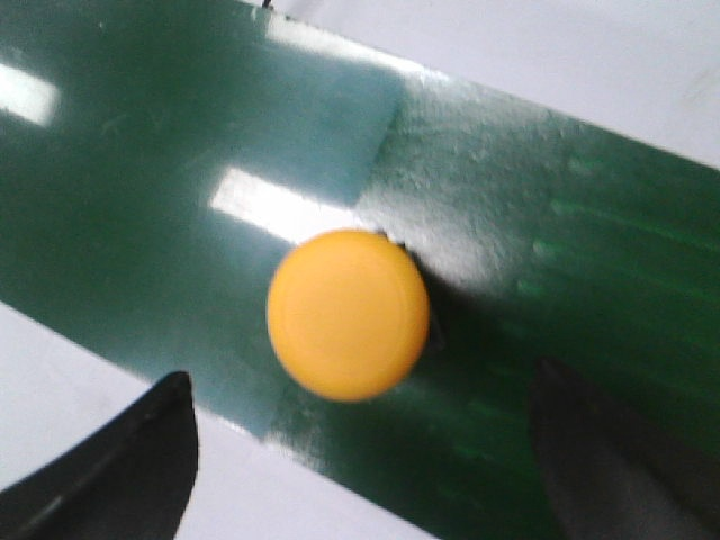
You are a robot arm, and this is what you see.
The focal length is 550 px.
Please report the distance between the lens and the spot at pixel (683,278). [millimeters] 182 mm from the camera.
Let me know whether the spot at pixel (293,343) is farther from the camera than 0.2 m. Nope
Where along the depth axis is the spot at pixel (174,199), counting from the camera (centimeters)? Looks like 21.8 cm.
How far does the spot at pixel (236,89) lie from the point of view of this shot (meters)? About 0.216 m from the camera.
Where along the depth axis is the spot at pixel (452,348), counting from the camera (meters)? The camera is 0.193 m from the spot at pixel (452,348).
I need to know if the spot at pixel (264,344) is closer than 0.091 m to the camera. Nope
